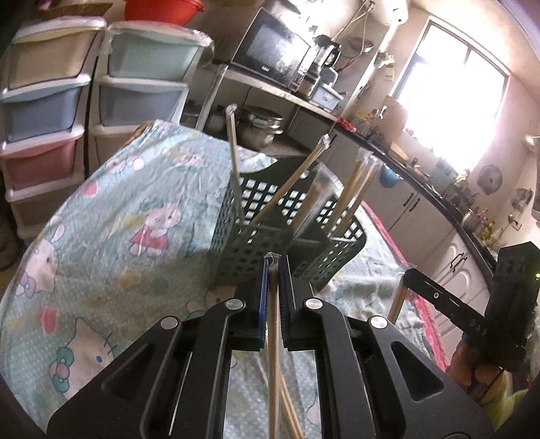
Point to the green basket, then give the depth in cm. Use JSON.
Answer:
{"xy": [236, 236], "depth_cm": 18.7}

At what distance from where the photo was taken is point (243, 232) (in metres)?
0.186

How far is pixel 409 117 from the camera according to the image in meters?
1.557

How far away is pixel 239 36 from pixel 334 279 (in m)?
0.780

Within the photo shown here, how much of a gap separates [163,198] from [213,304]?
191mm

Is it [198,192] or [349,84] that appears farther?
[349,84]

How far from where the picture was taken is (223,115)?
96.6 centimetres

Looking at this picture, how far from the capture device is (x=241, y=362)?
6.83 inches

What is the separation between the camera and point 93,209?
0.217 metres

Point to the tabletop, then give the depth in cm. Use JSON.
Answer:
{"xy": [101, 220], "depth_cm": 21.5}

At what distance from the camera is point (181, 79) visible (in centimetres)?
54.3

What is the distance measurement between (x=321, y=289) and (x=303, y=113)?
1635mm

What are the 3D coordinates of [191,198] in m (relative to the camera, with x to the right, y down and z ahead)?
(-0.132, -0.030, 0.339)

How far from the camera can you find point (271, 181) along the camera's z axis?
242 mm

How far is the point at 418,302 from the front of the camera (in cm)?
38.9

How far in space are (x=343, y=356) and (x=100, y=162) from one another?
79.8 cm

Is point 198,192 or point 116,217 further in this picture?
point 198,192

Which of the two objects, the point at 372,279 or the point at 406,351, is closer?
the point at 406,351

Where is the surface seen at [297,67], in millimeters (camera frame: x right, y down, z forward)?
(136, -709, 809)
